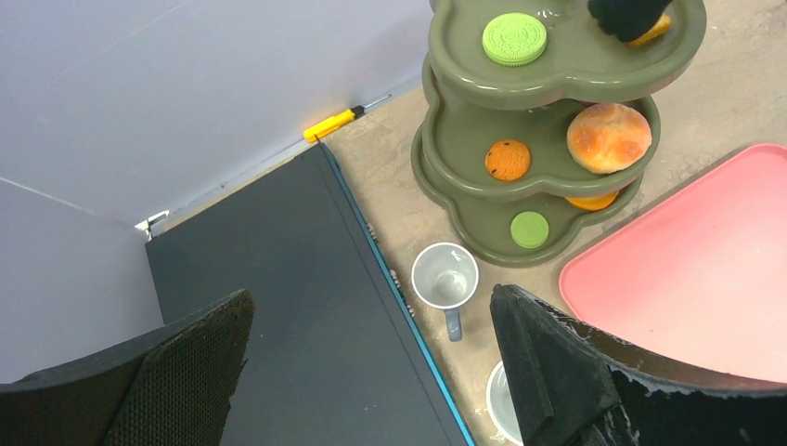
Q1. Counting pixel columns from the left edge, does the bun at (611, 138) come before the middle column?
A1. no

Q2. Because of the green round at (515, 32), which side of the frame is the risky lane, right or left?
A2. right

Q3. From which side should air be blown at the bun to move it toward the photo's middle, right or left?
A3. right

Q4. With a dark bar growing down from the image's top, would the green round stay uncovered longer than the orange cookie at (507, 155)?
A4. no

